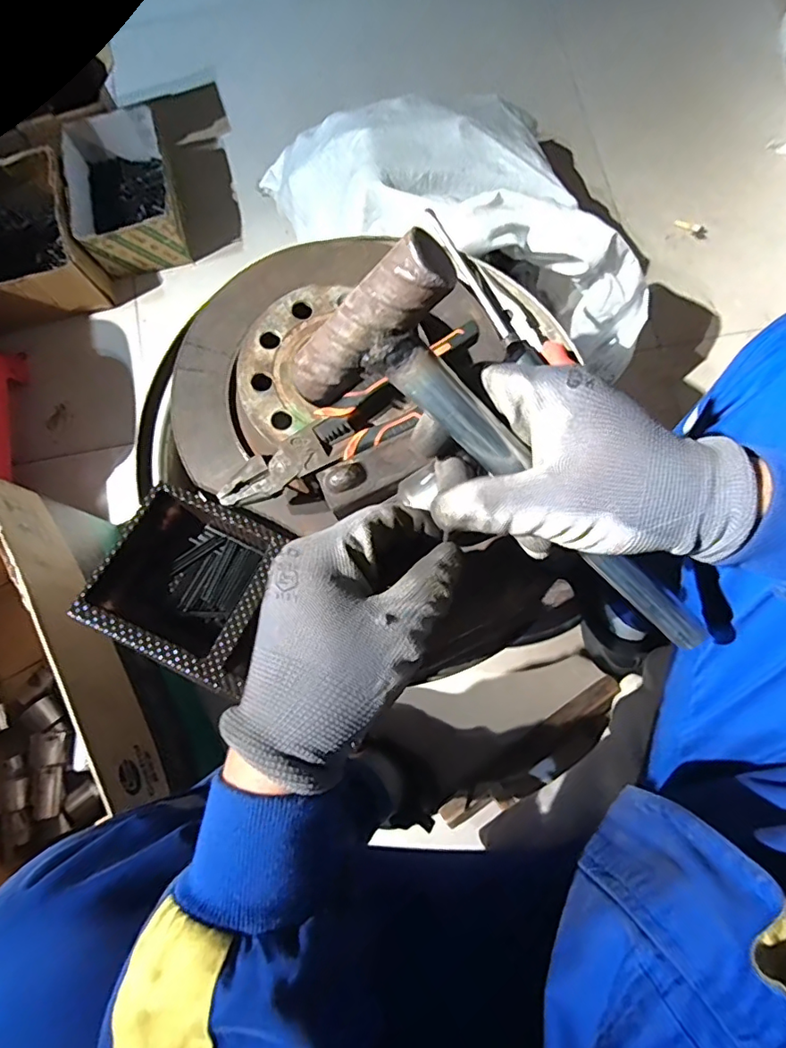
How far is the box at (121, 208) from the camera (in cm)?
81.1
